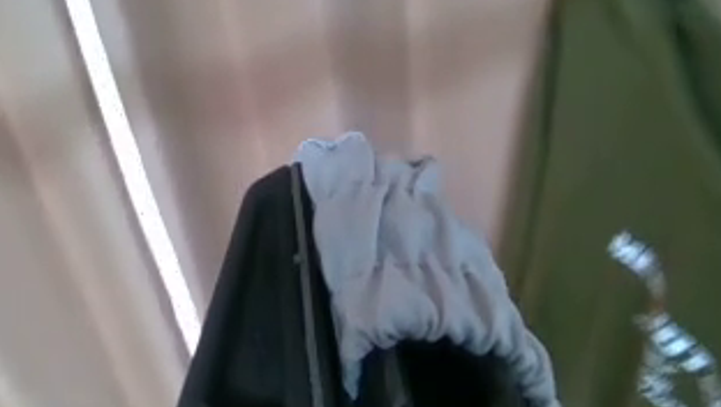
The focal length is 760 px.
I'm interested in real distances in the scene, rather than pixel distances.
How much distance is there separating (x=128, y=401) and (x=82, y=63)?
487mm

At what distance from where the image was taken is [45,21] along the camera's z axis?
0.55 metres

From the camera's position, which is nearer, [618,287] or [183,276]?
[618,287]

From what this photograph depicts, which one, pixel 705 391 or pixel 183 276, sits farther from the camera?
pixel 183 276

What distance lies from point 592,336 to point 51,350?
1.900ft

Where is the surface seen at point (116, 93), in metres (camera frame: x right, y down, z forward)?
(-0.203, -0.092, 0.602)

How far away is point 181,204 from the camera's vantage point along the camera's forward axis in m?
0.69

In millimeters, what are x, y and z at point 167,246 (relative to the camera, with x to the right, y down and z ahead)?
(-190, 42, 717)

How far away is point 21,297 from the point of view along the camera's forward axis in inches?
29.47

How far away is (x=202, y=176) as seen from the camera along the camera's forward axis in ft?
2.22

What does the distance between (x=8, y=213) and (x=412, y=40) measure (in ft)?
1.34

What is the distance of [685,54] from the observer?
1.410 feet

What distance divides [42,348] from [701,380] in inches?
25.94

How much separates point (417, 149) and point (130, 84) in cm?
26.8

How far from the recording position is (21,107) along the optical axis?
60.1cm

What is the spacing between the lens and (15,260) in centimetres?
71.5

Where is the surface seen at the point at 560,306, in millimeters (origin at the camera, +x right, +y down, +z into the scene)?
(150, 79, 588)

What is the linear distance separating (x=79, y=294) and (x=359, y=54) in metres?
0.39

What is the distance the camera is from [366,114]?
66.8cm

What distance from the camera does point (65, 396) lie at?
86.8 centimetres
